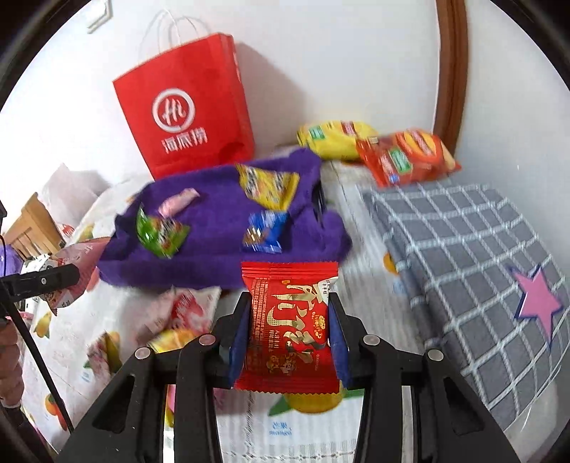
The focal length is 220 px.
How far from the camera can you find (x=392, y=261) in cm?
22.2

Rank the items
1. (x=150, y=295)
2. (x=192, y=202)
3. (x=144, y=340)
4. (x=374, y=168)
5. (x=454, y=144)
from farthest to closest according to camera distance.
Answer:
1. (x=454, y=144)
2. (x=192, y=202)
3. (x=374, y=168)
4. (x=150, y=295)
5. (x=144, y=340)

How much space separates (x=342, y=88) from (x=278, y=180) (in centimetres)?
30.0

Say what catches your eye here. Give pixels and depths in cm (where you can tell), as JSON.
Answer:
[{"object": "grey checked cloth", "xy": [463, 267], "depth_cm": 17.2}, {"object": "red paper bag", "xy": [189, 107], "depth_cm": 29.9}, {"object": "orange-red bag", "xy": [406, 157], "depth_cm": 29.7}, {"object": "yellow bag", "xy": [335, 139], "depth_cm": 36.9}, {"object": "green packet", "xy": [160, 232], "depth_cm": 25.1}, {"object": "purple fuzzy tray", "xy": [214, 256]}]

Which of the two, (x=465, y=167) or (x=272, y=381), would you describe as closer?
(x=272, y=381)

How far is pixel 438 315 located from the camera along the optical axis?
0.146m

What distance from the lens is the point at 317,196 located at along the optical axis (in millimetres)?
264

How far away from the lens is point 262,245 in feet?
0.796

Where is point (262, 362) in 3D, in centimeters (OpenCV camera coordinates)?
(-1.3, 5.7, 9.3)

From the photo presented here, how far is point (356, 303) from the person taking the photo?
0.198 metres

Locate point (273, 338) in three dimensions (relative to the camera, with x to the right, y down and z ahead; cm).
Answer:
(-0.8, 4.6, 9.9)

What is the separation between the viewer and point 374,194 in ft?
0.858

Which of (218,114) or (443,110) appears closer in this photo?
(218,114)

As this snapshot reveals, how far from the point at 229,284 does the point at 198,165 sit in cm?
28.9

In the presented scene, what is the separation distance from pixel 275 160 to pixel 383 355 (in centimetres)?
33.4

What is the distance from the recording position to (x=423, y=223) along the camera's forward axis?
0.708 feet

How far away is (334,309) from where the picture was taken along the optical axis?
9.9cm

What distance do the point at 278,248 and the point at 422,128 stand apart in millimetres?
515
